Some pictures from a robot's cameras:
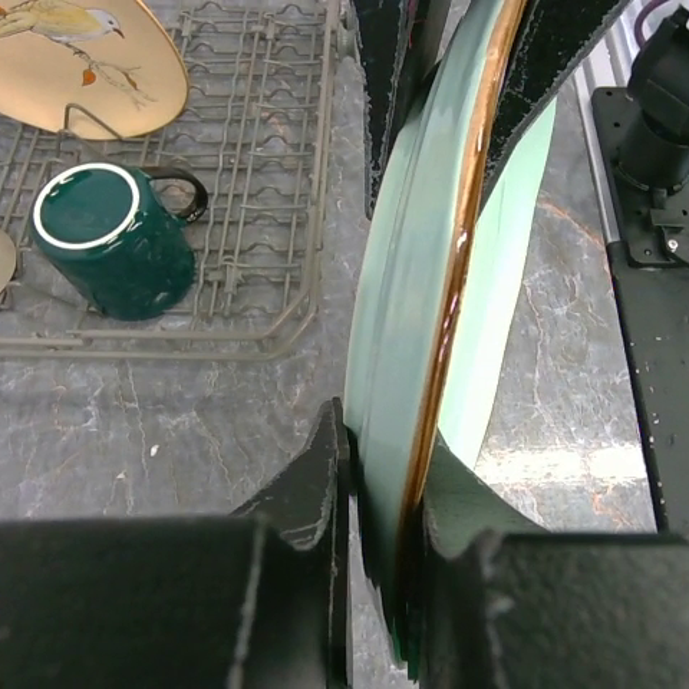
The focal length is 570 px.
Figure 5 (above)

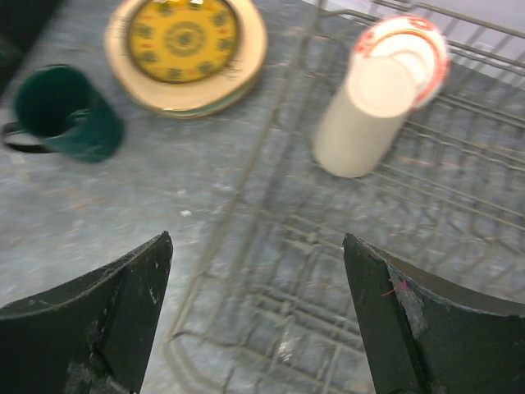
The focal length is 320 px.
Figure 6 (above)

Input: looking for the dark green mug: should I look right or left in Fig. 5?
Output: left
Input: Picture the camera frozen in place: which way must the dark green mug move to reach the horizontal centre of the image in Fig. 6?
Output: right
